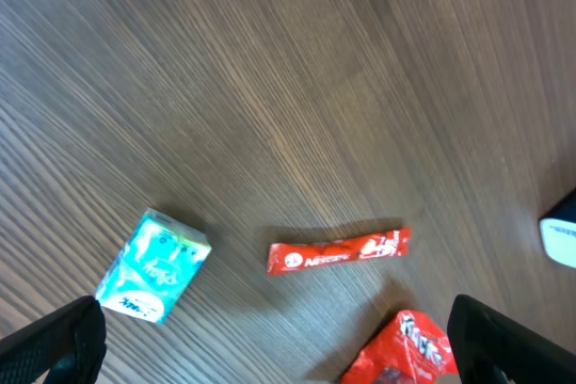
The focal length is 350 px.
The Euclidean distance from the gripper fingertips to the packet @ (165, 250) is 164 mm.
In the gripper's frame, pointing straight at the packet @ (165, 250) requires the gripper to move down.
